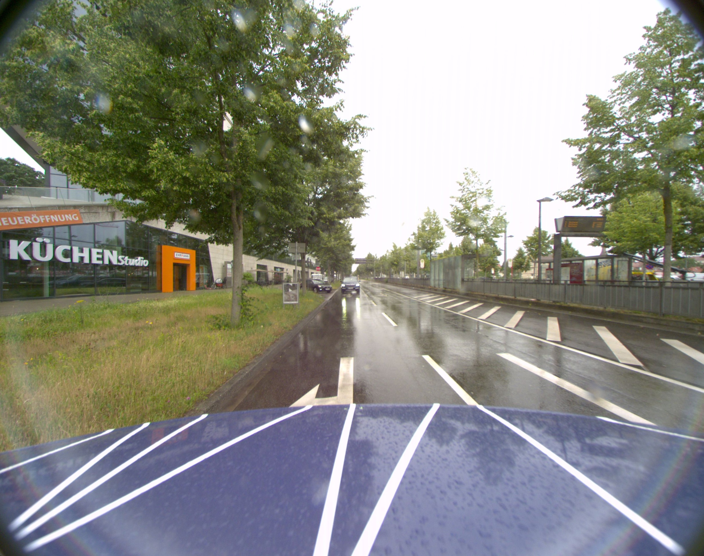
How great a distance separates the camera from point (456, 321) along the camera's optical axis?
351 inches

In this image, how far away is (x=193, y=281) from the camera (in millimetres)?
24563

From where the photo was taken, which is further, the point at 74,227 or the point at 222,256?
the point at 222,256

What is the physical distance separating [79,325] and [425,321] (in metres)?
10.2

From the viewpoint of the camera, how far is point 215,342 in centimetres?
517

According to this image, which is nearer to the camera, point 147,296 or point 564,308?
point 564,308

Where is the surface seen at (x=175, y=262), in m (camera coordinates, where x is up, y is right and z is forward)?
(1.61, -15.88, 22.10)

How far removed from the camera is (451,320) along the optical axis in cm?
919

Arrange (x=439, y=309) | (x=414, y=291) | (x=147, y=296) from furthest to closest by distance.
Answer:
(x=414, y=291) → (x=147, y=296) → (x=439, y=309)

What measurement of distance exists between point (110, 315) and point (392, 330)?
30.4 ft

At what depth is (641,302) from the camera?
272 inches

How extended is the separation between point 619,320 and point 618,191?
389 cm

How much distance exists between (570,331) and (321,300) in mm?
12275

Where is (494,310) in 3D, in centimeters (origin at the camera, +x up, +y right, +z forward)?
(-135, 652, 1140)

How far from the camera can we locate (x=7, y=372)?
3792mm

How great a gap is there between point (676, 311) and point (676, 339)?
40.9 inches

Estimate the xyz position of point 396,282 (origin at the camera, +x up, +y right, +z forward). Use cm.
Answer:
(-36, 768, 4447)

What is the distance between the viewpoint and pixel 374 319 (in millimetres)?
9965

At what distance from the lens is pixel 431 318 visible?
32.4 feet

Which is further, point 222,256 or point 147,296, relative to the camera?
point 222,256

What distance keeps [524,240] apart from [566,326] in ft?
72.4

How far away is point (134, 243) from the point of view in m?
32.8

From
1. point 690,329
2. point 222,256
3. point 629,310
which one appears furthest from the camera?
point 222,256
